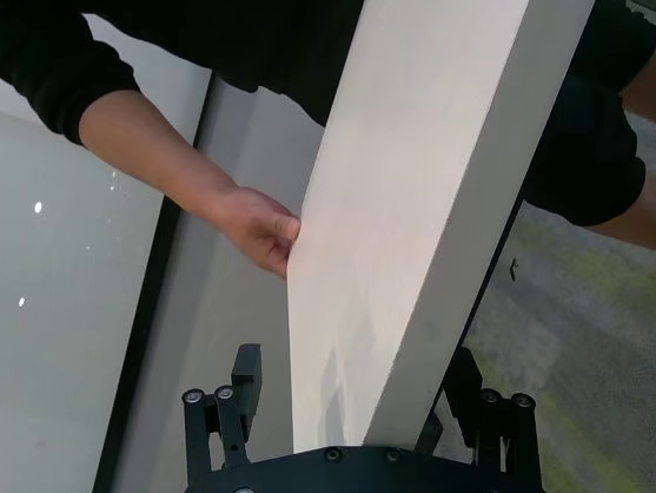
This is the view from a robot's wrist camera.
[INFO] greater camera distance (the surface at (645, 370), the surface at (118, 191)): surface at (118, 191)
[INFO] the surface at (413, 329) z distance from camera (centimetres): 12.5
[INFO] distance between the surface at (118, 191) and the surface at (289, 426) (centimetres): 95.6
[INFO] the surface at (413, 329) distance from the surface at (645, 370) (centimetres): 101.3
